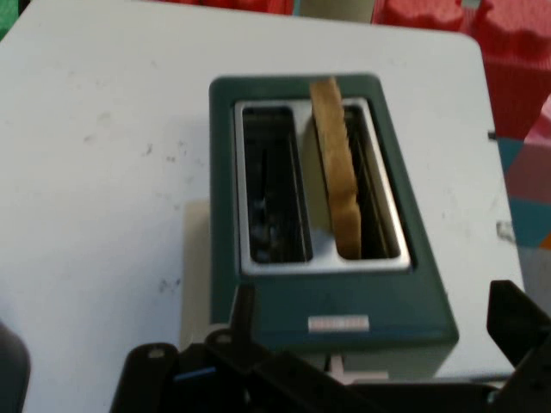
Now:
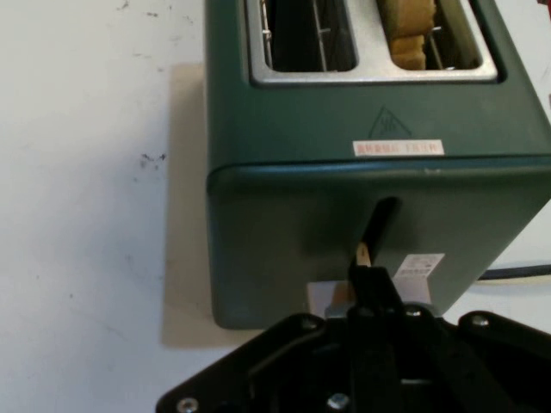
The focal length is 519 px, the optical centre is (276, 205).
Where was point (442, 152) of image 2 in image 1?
[368, 325]
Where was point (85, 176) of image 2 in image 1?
[115, 301]
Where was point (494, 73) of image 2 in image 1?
[408, 263]
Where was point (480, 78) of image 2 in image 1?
[398, 268]
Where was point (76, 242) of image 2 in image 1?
[107, 359]
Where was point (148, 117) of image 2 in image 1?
[166, 248]
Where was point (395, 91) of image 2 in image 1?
[339, 278]
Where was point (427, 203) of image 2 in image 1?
[362, 359]
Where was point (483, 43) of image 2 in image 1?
[402, 238]
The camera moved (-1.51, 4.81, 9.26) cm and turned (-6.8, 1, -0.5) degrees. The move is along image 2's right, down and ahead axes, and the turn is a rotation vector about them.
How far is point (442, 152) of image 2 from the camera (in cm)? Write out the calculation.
Match in image 1: (368, 325)
Lens distortion: small
Corrected for the turn = (368, 325) rotated by (6.8, -1, 0.5) degrees = (356, 262)
Disparity in y = 262 − 152 = 110 px
Pixels from centre = 262 − 205 = 57 px
Depth = (focal length × move down − pixels from centre × move ahead) / disparity = (519 × 4.81 − 57 × 9.26) / 110 = (2496.39 − 527.82) / 110 = 1968.57 / 110 = 17.9 cm
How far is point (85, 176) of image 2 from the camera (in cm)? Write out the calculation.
Match in image 1: (115, 301)
Lens distortion: small
Corrected for the turn = (115, 301) rotated by (6.8, -1, 0.5) degrees = (107, 237)
Disparity in y = 237 − 176 = 61 px
Pixels from centre = 237 − 205 = 32 px
Depth = (focal length × move down − pixels from centre × move ahead) / disparity = (519 × 4.81 − 32 × 9.26) / 61 = (2496.39 − 296.32) / 61 = 2200.07 / 61 = 36.1 cm
